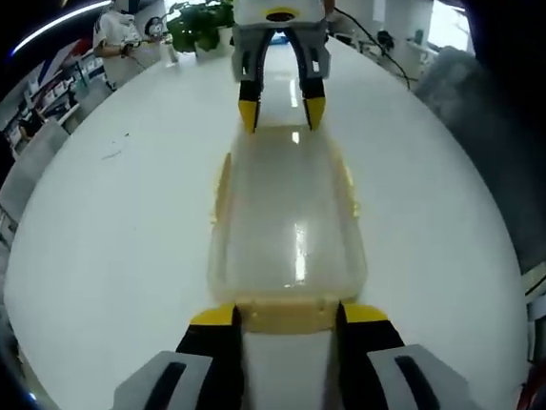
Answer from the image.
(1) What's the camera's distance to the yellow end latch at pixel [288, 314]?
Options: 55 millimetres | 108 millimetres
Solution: 108 millimetres
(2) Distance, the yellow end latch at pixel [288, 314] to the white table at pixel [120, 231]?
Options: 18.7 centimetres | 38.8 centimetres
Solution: 18.7 centimetres
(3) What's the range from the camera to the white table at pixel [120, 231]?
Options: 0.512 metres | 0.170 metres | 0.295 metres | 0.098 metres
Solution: 0.170 metres
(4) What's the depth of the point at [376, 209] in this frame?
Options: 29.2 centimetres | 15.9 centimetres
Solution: 15.9 centimetres
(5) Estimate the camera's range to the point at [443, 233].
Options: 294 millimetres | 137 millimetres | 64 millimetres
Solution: 137 millimetres
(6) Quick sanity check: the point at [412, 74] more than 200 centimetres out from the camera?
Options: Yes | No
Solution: Yes
